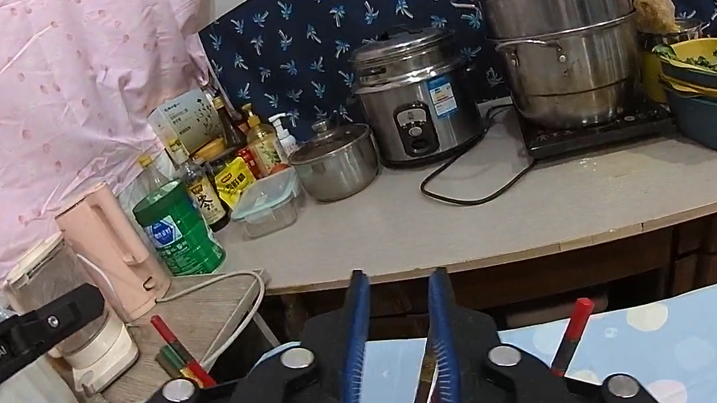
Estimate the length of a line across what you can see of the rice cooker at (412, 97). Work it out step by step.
Real span ≈ 21.7 cm
Opposite edges: (364, 111), (466, 83)
Apparent span = √((466 - 364)² + (111 - 83)²) = 106 px
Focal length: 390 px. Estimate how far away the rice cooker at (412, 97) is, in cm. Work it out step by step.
Distance = focal length × real span / apparent span = 390 × 21.7 / 106 = 79.8 cm
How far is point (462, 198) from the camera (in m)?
0.64
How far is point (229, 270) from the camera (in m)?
0.69
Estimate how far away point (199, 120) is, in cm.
102.6
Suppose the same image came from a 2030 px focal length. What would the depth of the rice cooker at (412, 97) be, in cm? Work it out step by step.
Distance = focal length × real span / apparent span = 2030 × 21.7 / 106 = 415.6 cm
